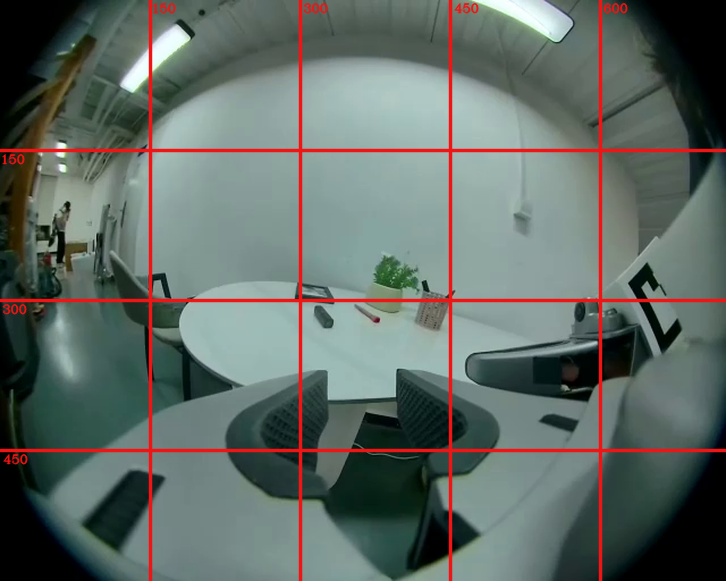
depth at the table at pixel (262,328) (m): 0.285
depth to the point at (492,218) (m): 0.684
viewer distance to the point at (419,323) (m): 0.512
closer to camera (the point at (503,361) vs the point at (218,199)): point at (503,361)
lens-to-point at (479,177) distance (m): 0.663
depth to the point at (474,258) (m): 0.718
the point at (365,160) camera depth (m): 0.705
